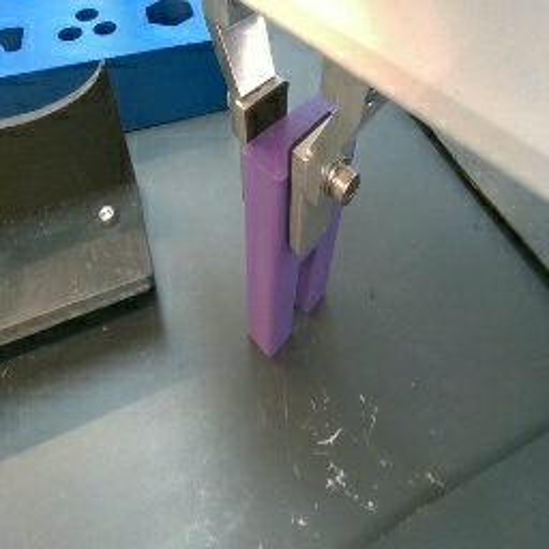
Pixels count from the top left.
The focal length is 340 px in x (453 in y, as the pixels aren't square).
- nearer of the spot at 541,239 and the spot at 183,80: spot at 541,239
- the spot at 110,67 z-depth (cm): 25.2
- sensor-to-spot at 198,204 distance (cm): 25.0
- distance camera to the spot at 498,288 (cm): 22.5
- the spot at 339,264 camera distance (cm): 22.9
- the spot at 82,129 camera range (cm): 21.3
